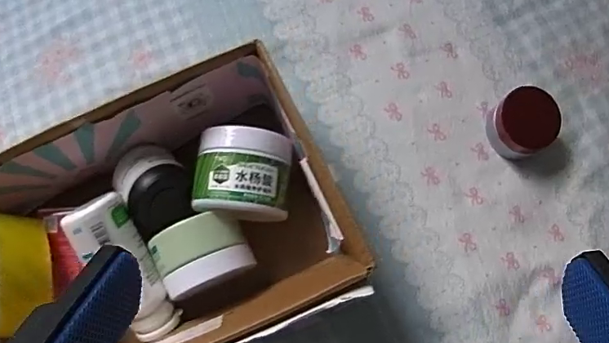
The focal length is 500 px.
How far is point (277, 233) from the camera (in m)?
0.363
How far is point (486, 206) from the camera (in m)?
0.385
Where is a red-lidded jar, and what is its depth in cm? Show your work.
Position in the image: (526, 119)
Edge pixels: (508, 92), (538, 153)
Size in the image = √((538 − 508)² + (153 − 92)²) = 68 px
Actual size ≈ 5.2 cm
Distance = focal length × actual size ÷ size in the image = 500 × 5.2 ÷ 68 = 38.2 cm
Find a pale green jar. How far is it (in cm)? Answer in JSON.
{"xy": [201, 256], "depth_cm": 30.3}
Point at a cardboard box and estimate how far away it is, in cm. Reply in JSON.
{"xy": [322, 296], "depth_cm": 27.0}
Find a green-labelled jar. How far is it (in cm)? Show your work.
Position in the image: (242, 172)
Edge pixels: (195, 165), (289, 178)
Size in the image = √((289 − 195)² + (178 − 165)²) = 95 px
Actual size ≈ 6.5 cm
Distance = focal length × actual size ÷ size in the image = 500 × 6.5 ÷ 95 = 34.2 cm
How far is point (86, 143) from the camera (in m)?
0.318
